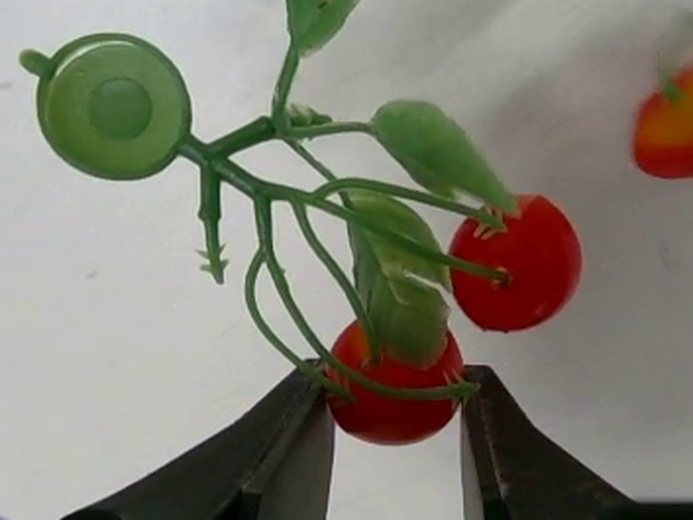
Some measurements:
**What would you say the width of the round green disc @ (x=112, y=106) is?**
About 2 centimeters.

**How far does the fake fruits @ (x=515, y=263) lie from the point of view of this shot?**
About 13 centimeters.

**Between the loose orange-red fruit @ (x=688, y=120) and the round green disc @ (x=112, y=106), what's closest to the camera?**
The round green disc.

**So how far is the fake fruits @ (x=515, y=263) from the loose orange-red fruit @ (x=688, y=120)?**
About 7 centimeters.

